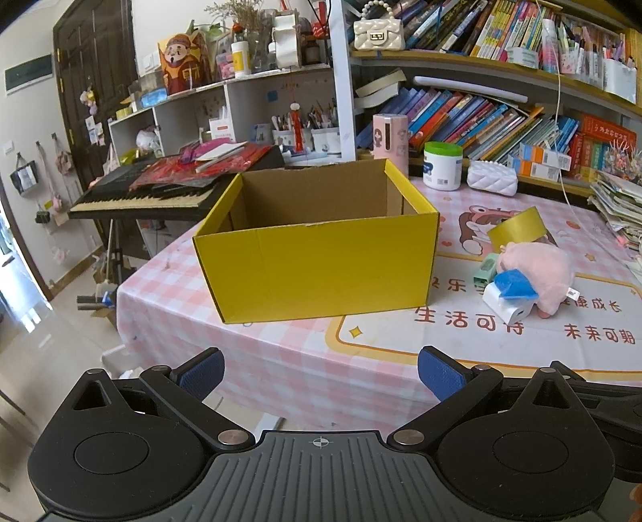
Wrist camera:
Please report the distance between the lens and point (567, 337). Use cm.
26.4

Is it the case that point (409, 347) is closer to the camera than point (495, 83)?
Yes.

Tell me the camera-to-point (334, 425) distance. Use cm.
36.8

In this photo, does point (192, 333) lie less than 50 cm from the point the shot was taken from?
Yes.

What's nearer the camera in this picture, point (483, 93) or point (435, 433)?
point (435, 433)

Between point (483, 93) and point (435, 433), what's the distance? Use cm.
82.3

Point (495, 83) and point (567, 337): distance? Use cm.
70.2

